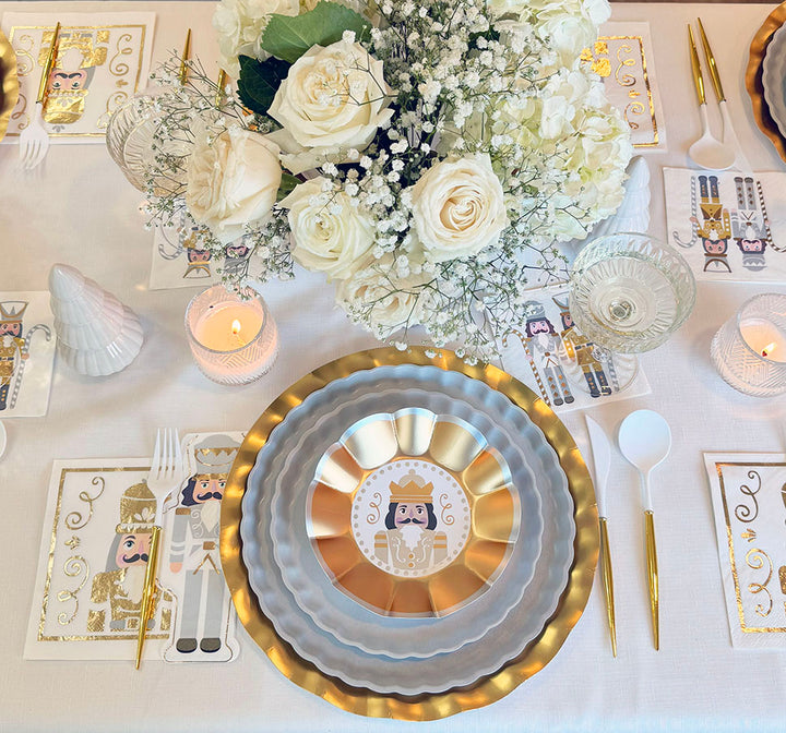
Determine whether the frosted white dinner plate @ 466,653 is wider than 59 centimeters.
No

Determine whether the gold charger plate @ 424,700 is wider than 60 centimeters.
No

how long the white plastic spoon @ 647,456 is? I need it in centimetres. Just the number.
20.9

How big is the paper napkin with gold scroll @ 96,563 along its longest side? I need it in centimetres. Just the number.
16.6

